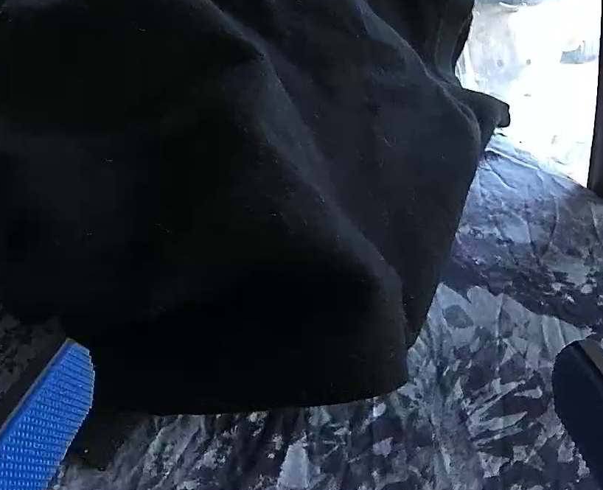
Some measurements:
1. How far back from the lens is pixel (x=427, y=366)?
26.4 centimeters
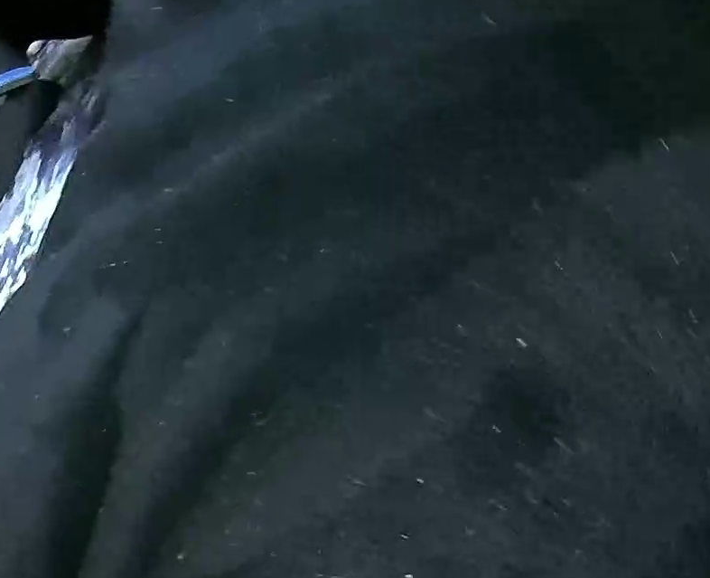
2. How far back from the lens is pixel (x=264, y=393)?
17.0 centimeters
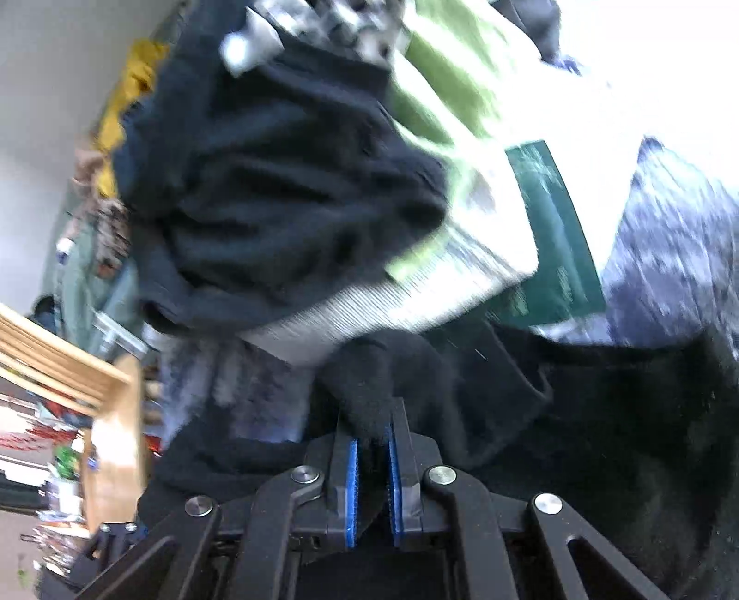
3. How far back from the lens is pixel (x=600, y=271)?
16.5 centimeters
